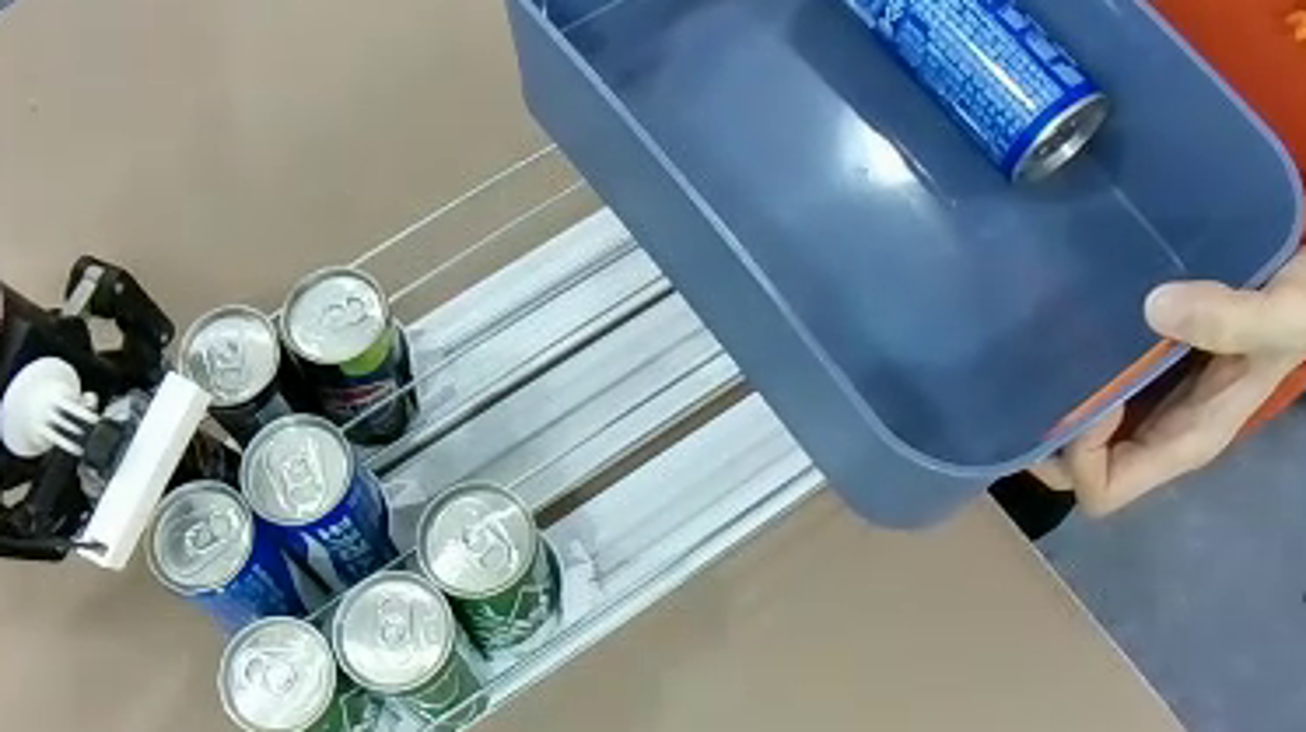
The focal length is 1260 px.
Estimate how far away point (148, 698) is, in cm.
65.2
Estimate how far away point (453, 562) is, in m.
0.530
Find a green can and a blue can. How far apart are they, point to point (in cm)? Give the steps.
Green can: pixel (285, 684), depth ≈ 51.1 cm
Blue can: pixel (306, 481), depth ≈ 54.3 cm
Gap in the image plane ≈ 8.5 cm
Depth gap = 54.3 - 51.1 = 3.2 cm
Total distance = √(gap in the image plane² + depth gap²) = √(8.5² + 3.2²) = 9.1 cm
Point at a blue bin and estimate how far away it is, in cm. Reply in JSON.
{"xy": [936, 316], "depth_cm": 49.7}
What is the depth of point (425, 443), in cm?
69.4
